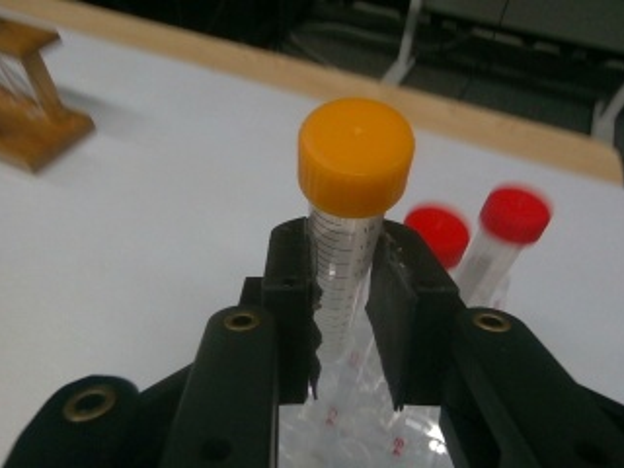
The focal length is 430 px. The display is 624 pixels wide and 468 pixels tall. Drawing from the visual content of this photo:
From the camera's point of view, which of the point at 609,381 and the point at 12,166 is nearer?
the point at 609,381

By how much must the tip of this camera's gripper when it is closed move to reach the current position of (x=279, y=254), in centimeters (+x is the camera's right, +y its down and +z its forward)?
(-1.2, -0.2, -2.7)

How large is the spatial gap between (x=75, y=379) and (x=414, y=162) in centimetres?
28.5

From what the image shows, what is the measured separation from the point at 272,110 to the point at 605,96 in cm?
177.5

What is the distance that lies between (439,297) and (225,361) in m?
0.038

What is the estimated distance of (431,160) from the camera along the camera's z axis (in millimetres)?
358

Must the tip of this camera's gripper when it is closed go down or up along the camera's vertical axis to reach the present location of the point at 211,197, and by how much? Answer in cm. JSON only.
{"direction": "up", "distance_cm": 3.3}

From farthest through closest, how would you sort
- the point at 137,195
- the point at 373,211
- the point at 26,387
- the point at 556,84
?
the point at 556,84
the point at 137,195
the point at 26,387
the point at 373,211

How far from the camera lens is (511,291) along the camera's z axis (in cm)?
27.5

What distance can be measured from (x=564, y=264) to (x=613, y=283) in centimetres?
3.1

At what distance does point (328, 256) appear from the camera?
86 millimetres

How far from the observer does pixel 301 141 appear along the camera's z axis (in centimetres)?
6.1

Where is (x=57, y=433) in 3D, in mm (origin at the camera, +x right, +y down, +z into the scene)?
(-31, 25, 51)

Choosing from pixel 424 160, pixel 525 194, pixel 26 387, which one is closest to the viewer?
pixel 525 194

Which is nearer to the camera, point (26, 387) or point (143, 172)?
point (26, 387)

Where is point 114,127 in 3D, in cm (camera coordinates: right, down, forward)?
(-17.3, -9.3, 36.3)

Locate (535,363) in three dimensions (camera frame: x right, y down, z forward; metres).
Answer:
(0.032, 0.019, 0.062)

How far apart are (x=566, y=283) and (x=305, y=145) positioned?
0.281 metres

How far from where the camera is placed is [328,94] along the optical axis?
0.453 metres

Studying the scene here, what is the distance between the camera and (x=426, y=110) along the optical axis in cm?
44.3

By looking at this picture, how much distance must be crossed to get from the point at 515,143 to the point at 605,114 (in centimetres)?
135.4

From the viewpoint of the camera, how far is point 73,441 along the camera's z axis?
0.050 meters

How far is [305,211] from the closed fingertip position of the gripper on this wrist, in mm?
200

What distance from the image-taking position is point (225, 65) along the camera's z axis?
0.482 m

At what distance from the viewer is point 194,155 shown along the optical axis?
1.132ft

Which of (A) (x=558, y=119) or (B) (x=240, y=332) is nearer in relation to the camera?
(B) (x=240, y=332)

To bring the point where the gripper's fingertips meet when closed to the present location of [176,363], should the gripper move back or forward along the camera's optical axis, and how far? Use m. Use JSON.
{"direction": "forward", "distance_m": 0.116}
